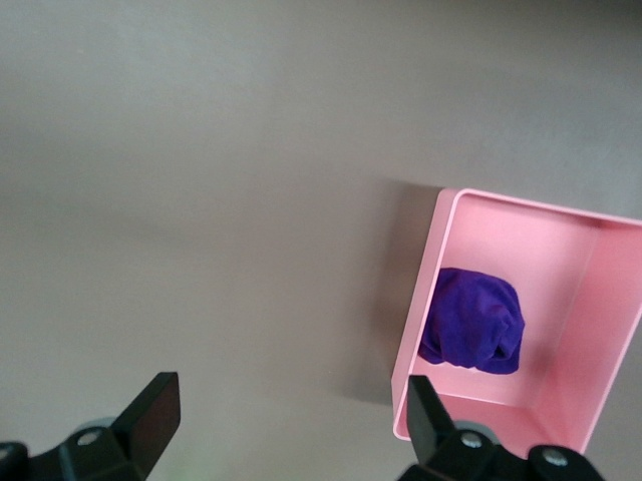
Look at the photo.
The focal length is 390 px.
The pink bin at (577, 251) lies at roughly 0.518 m from the camera.
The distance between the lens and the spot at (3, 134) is 0.509 m.
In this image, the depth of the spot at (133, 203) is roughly 0.526 m.
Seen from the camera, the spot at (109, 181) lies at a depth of 0.519 m.
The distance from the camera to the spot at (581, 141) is 0.483 m.
